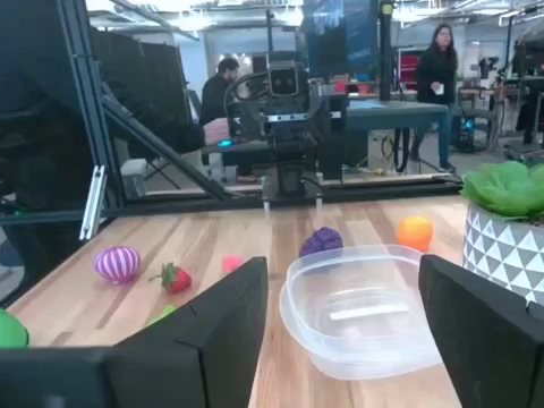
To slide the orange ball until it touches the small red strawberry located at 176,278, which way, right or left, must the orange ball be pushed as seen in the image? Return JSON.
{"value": "left"}
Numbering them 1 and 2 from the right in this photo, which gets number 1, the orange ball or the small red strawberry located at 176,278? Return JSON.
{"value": "the orange ball"}
